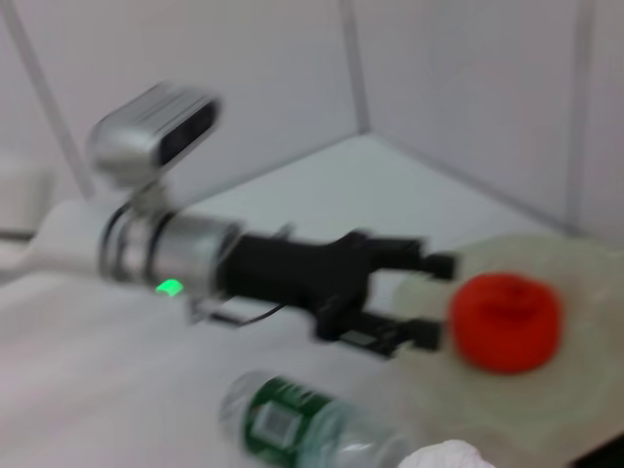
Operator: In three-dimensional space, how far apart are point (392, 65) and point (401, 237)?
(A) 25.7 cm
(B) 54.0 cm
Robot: A
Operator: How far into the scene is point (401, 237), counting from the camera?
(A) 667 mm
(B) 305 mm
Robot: A
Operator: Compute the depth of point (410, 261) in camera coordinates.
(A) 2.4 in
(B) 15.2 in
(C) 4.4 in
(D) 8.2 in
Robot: B
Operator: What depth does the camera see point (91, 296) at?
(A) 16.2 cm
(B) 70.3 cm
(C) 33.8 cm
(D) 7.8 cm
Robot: B
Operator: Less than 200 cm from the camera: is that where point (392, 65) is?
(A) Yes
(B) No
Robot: A
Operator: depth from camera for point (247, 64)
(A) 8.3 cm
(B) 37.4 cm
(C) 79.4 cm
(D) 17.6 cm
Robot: C
